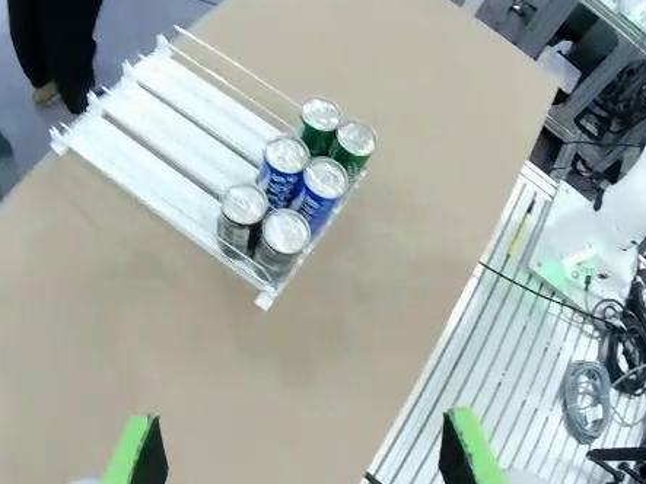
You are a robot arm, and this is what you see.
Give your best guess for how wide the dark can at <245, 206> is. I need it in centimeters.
4.7
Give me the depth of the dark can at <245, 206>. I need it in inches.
22.6
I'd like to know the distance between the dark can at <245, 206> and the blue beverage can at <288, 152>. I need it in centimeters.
8.0
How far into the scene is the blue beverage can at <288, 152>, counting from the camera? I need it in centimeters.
59.0
